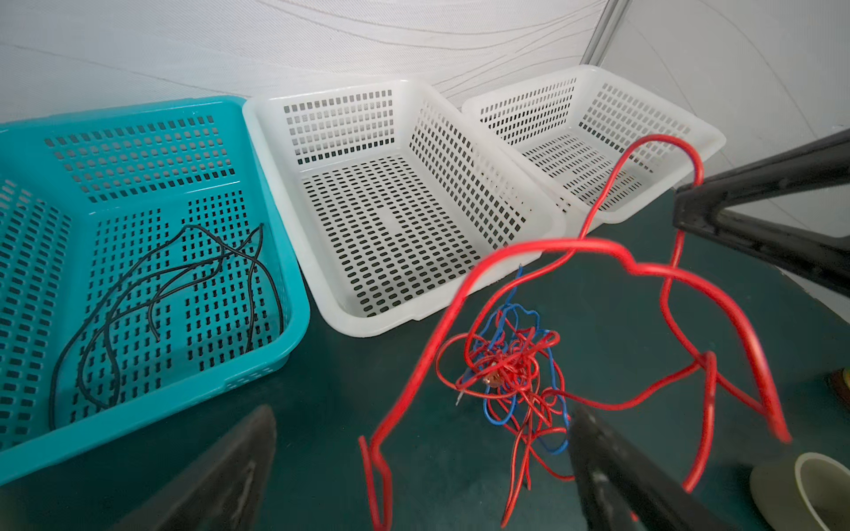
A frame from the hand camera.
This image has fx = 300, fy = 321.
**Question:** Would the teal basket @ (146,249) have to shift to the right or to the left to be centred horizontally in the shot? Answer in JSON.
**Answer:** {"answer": "right"}

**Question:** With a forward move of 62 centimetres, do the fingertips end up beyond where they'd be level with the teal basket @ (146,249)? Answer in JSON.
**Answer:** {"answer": true}

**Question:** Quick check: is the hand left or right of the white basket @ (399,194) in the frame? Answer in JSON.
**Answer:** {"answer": "right"}

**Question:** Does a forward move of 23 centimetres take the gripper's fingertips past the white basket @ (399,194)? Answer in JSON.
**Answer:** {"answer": false}

